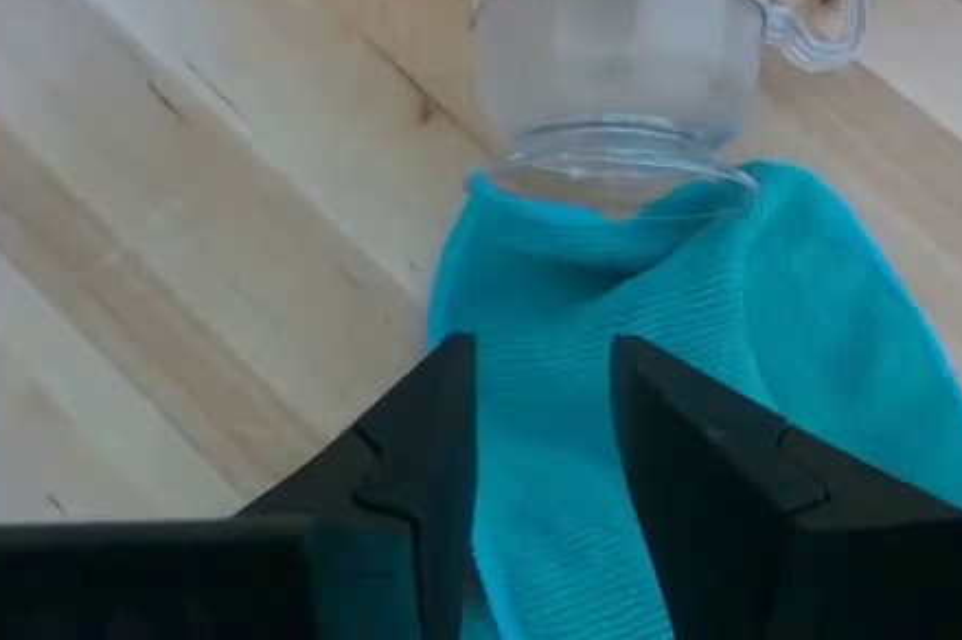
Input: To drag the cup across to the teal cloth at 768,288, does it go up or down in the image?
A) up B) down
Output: B) down
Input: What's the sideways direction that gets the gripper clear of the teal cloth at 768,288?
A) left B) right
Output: A) left
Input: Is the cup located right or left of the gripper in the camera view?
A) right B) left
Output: A) right
